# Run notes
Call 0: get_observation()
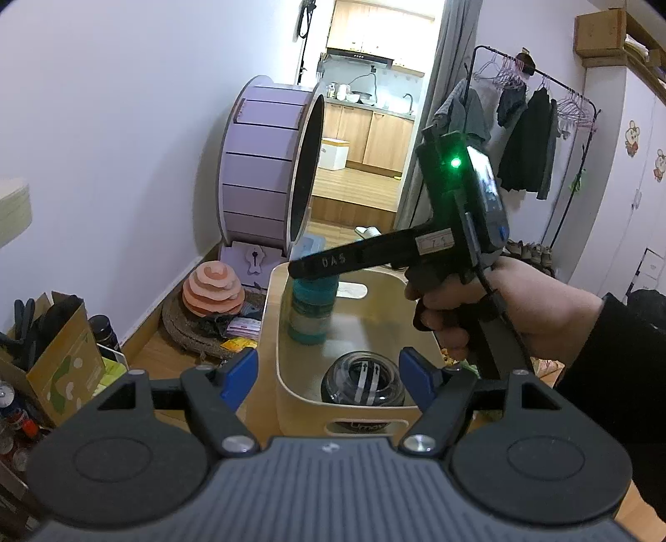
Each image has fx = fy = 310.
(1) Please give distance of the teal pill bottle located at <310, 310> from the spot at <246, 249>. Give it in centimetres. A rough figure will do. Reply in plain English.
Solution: I'd say 98 cm.
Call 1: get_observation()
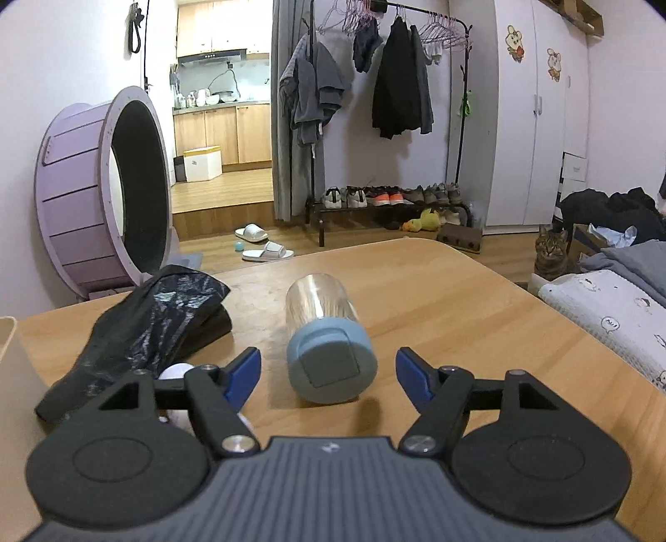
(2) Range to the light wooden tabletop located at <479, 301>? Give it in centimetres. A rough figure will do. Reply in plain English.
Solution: Around 27 cm.
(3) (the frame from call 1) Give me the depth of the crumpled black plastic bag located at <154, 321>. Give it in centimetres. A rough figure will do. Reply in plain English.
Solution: About 17 cm from the camera.
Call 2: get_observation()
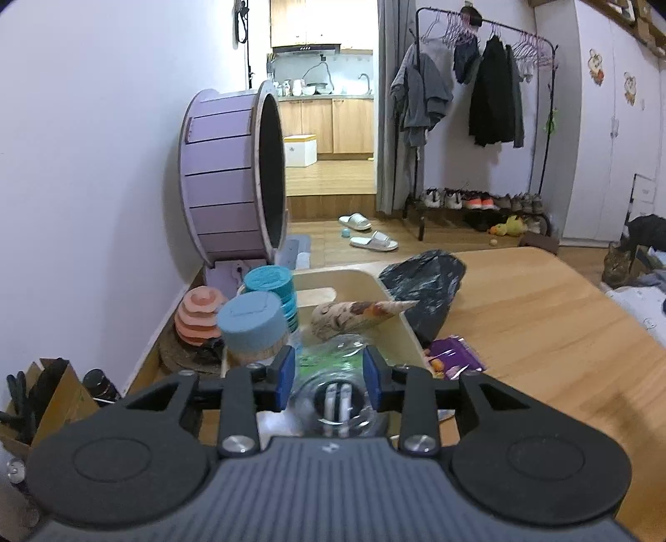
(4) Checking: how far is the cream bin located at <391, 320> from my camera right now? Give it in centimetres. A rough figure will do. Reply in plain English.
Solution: 25 cm.
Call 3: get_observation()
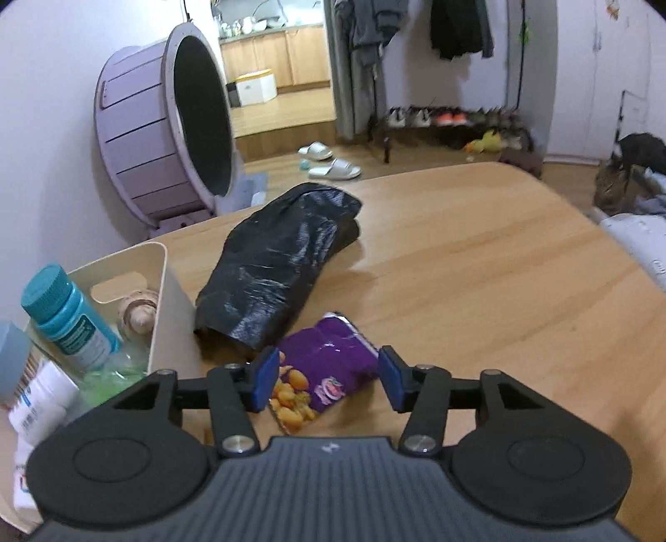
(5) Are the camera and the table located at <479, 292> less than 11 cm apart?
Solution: no
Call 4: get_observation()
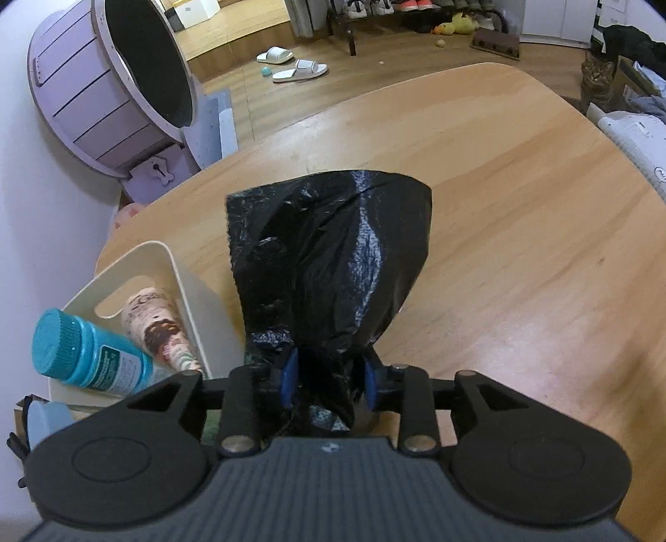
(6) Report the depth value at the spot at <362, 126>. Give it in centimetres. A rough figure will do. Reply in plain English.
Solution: Around 26 cm.
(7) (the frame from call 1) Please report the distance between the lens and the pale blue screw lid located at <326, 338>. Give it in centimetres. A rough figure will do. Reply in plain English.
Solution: That's 16 cm.
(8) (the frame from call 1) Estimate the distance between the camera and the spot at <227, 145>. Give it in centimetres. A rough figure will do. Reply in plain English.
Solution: It's roughly 287 cm from the lens.
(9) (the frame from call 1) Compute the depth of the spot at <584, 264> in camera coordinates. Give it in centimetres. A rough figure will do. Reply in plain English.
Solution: Somewhere near 58 cm.
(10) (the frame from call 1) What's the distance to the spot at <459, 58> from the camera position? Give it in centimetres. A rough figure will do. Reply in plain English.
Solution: Estimated at 151 cm.
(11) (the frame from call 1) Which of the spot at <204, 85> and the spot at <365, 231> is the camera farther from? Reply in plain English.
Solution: the spot at <204, 85>
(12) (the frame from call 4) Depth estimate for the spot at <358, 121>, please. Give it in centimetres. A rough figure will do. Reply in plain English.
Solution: That's 27 cm.
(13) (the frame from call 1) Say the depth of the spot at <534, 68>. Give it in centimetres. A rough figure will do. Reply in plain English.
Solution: Close to 130 cm.
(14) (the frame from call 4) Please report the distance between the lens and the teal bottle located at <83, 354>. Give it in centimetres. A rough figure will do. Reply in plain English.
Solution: That's 13 cm.
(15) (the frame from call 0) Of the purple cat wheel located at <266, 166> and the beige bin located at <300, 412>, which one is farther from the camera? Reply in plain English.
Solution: The purple cat wheel, I'd say.
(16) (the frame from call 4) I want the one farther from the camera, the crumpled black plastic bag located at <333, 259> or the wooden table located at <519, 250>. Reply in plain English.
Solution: The wooden table is deeper.
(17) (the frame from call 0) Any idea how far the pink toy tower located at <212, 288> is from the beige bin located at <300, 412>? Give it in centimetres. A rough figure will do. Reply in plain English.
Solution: My estimate is 85 cm.
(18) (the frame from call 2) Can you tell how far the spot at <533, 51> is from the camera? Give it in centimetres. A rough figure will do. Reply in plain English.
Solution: The spot at <533, 51> sits about 125 cm away.
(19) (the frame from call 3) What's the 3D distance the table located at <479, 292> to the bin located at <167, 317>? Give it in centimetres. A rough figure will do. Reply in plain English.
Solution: Around 21 cm.
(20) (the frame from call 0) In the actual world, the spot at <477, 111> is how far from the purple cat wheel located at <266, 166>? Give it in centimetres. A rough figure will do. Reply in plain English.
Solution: Just about 131 cm.
